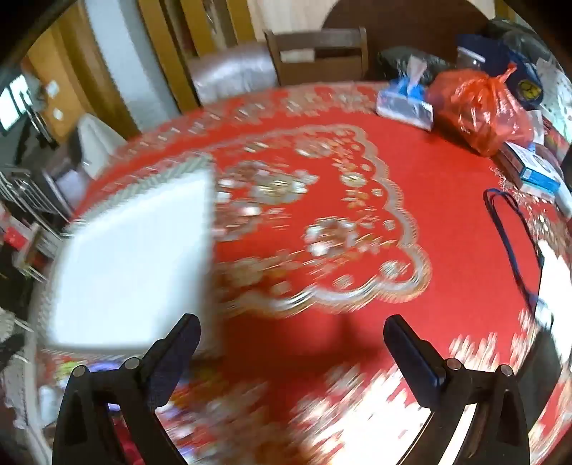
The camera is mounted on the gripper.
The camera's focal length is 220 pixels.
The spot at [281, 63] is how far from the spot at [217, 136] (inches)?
roughly 22.0 in
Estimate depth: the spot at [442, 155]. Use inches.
roughly 9.7 in
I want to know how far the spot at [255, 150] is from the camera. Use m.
roughly 0.289 m
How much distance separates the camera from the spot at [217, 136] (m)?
roughly 0.339 m
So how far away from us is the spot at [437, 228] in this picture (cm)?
roughly 18.6 cm
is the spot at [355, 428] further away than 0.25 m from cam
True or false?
false
